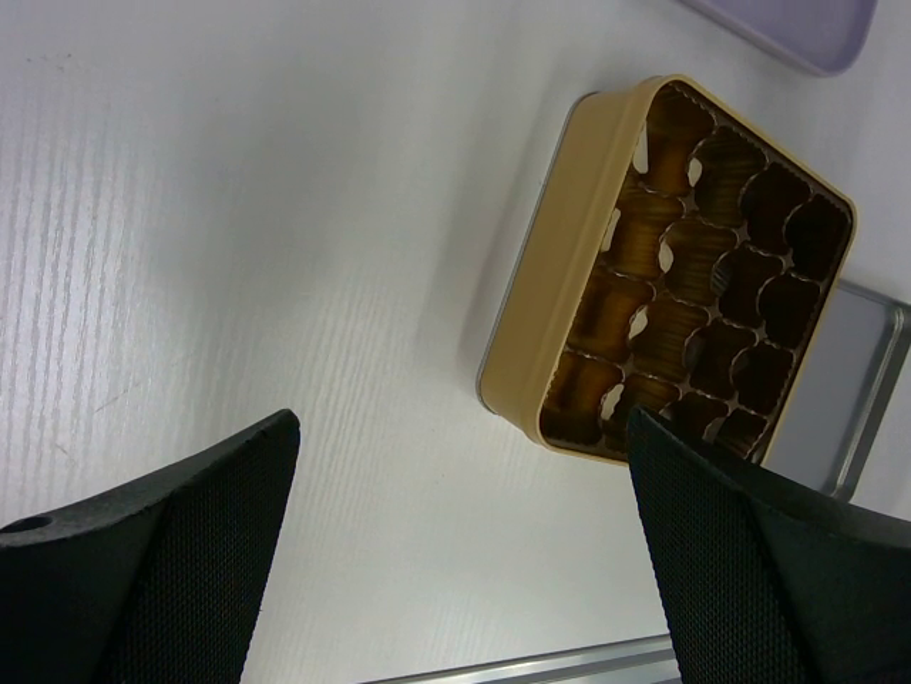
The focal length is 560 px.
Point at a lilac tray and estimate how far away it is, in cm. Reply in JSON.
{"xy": [814, 34], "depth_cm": 35.1}
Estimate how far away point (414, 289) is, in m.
0.275
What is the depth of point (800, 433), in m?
0.455
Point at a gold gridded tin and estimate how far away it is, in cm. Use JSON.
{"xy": [681, 262], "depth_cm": 31.1}
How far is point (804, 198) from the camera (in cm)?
30.8
